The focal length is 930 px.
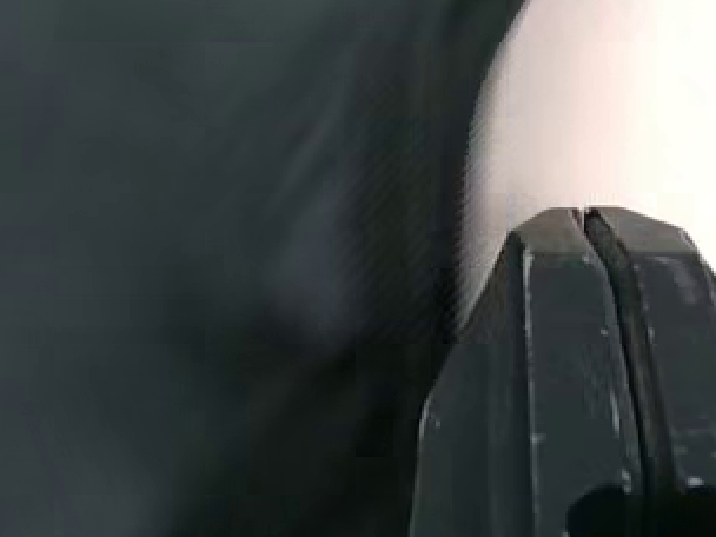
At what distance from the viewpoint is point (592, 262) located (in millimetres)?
74

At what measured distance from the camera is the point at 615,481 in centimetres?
5.9

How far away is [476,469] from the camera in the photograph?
0.063 metres

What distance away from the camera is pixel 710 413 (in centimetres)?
6.2

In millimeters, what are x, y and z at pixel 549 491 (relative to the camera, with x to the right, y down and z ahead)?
(12, 14, 59)

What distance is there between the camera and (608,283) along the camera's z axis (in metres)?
0.072

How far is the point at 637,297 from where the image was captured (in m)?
0.071

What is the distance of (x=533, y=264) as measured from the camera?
0.074 m

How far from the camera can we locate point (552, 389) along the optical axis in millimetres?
64

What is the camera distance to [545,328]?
0.225 feet
